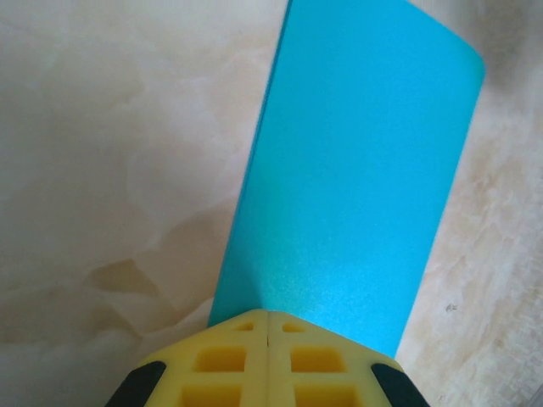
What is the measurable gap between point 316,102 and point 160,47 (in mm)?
43

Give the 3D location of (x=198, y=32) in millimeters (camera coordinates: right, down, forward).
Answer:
(-14, -36, 68)

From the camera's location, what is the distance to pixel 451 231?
0.525 ft

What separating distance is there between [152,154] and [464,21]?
0.127 metres

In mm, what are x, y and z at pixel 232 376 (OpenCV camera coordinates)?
(-6, 31, 60)

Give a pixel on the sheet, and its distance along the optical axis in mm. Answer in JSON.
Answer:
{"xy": [352, 170], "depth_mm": 106}

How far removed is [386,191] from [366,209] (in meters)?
0.011

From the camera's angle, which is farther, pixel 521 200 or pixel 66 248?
pixel 521 200

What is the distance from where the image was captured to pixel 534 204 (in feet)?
0.747

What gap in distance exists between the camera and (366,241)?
119 millimetres

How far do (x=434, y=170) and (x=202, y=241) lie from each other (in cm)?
10.3

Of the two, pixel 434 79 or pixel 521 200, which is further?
pixel 521 200

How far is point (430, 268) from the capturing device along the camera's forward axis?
156 mm

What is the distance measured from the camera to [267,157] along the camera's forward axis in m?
0.086

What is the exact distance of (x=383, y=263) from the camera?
129 millimetres

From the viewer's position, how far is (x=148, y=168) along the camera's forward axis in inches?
2.71

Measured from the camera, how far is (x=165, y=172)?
71 mm

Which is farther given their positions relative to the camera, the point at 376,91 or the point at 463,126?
the point at 463,126
